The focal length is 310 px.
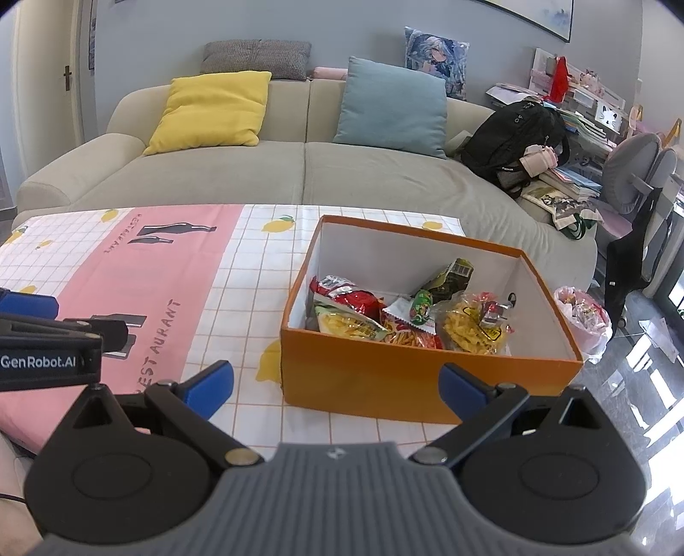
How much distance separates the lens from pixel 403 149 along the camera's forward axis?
3.755 feet

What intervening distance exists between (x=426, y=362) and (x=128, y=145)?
140.7 cm

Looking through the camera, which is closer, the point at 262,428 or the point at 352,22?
the point at 262,428

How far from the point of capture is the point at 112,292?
0.416 metres

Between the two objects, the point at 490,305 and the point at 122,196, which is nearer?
the point at 490,305

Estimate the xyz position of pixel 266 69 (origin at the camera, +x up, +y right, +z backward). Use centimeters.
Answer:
(93.5, -30.4, -111.7)

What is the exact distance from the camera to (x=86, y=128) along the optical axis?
77.61 inches

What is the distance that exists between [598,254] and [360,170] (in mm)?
1002

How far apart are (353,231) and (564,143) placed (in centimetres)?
111.1

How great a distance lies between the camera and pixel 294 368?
0.274 meters

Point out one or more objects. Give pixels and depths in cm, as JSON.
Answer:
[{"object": "box", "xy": [428, 385], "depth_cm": 26.7}, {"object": "snacks", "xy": [406, 319], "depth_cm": 34.4}]

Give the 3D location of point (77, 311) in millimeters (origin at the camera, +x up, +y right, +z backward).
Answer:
(-35, -400, -374)

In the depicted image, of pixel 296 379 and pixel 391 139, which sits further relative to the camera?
pixel 391 139

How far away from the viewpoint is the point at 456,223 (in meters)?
0.727

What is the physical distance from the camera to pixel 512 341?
39.6 centimetres

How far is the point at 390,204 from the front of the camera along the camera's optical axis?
763 millimetres

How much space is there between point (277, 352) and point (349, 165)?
720mm

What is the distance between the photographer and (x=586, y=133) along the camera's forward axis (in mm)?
835
